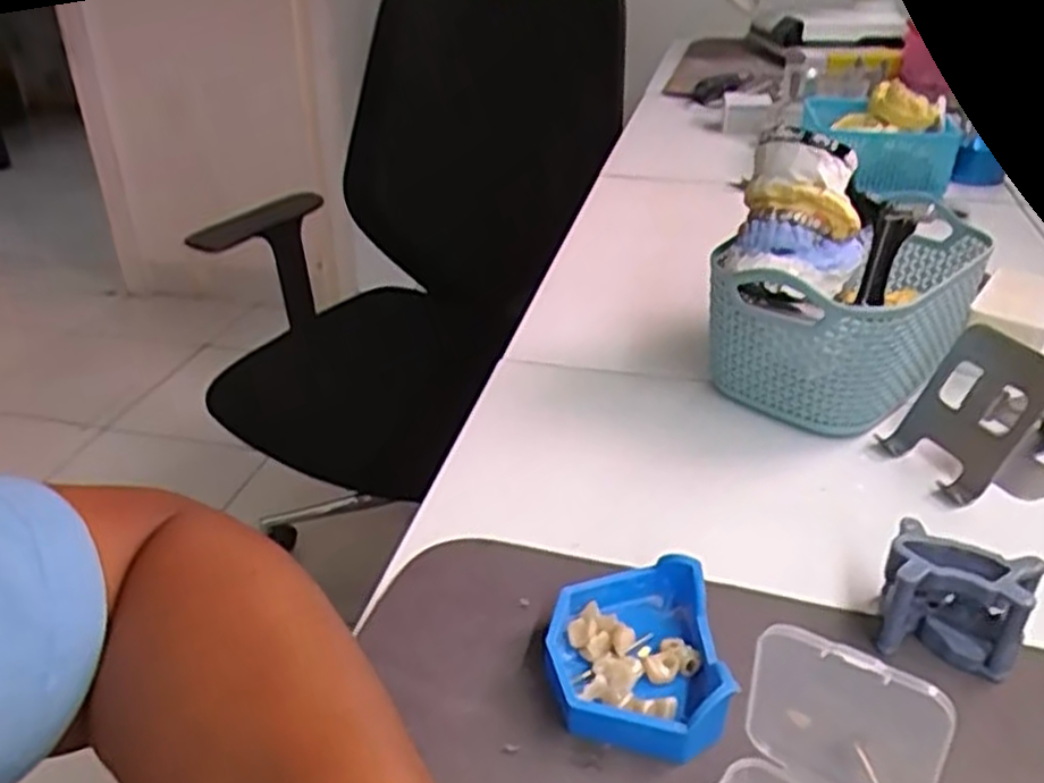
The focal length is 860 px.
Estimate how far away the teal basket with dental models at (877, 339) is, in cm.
50.9
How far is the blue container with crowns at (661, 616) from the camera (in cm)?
33.0
